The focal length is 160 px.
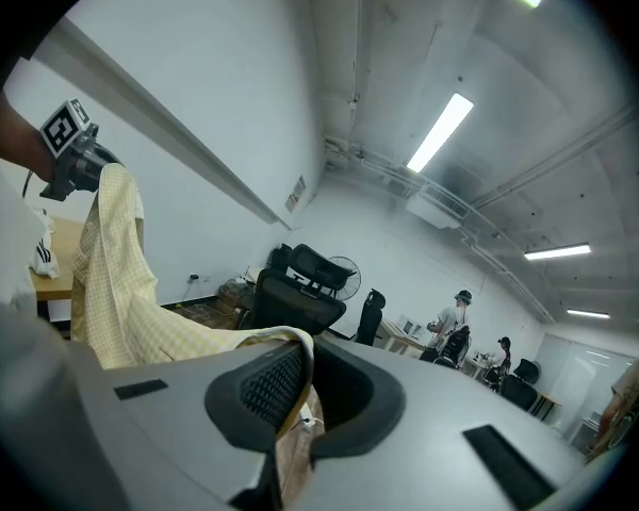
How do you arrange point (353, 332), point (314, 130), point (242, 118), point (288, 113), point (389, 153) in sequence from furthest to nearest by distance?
point (353, 332) > point (389, 153) > point (314, 130) > point (288, 113) > point (242, 118)

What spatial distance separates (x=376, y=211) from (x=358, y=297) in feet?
5.915

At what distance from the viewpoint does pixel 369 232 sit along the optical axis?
3.209 meters

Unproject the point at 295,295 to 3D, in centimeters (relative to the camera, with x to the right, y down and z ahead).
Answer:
(-12.6, 21.1, 83.1)

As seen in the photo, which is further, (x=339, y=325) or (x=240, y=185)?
(x=339, y=325)

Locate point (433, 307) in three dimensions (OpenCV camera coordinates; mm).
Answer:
(2448, 1095, 2981)

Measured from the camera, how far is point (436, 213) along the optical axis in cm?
255.9

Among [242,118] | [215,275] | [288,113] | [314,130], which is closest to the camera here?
[242,118]

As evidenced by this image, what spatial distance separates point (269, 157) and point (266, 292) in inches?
57.62

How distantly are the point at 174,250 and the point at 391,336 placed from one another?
2880 millimetres

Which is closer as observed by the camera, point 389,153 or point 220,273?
point 220,273

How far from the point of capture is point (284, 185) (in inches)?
84.06

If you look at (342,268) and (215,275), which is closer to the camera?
(342,268)

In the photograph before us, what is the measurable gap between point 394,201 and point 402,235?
2.441ft

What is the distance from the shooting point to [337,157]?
2846mm

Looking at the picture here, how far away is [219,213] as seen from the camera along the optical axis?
1488mm

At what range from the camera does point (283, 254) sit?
301.5 centimetres

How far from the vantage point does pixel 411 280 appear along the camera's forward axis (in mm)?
3076

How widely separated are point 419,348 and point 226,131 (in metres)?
3.383

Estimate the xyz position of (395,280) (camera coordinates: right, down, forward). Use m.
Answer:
(1.543, 0.504, 3.101)

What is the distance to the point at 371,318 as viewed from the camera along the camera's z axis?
1.594 meters

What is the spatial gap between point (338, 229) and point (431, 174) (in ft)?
6.853

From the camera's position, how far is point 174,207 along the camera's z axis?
980mm
